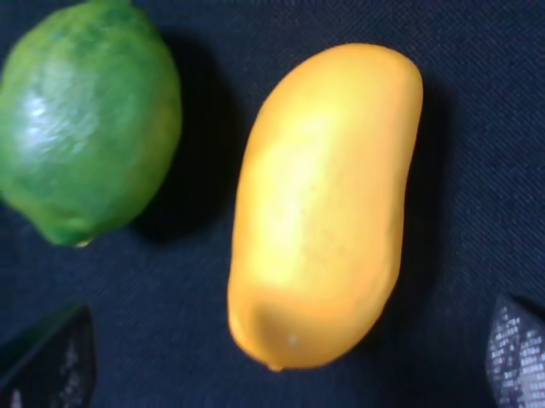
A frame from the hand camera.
please estimate depth for the green fruit
=> roughly 6.8 in
Determine the length of the mango.
=> roughly 4.4 in
i need the depth for the mango
=> roughly 6.5 in
Exceeds 1 in in width: the mango?
=> yes
How much is the distance from the green fruit @ (86, 119) to the mango @ (324, 205)?
=> roughly 3.3 in
